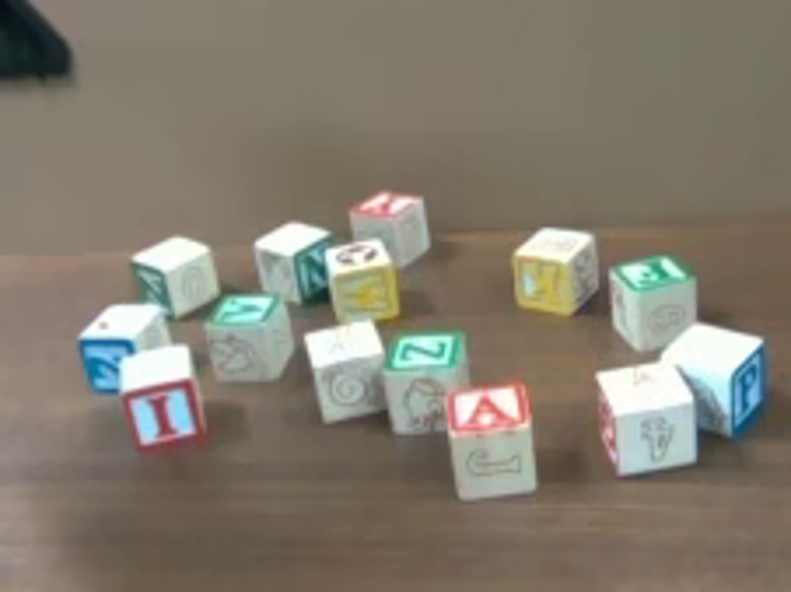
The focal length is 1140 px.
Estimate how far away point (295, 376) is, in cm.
52.1
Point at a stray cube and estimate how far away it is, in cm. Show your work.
Location: (712, 355)
Edges: (698, 323), (752, 421)
Size in the image = sqrt((752 - 698)^2 + (421 - 323)^2) = 112 px
Real size: about 4.4 cm
Distance = focal length * real size / size in the image = 1140 * 4.4 / 112 = 44.8 cm
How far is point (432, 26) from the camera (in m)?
0.597
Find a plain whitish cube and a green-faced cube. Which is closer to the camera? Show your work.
Plain whitish cube: at (652, 432), depth: about 41.6 cm
Green-faced cube: at (425, 359), depth: about 46.2 cm
Compare the depths: 41.6 < 46.2
Closer: plain whitish cube
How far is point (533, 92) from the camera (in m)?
0.607
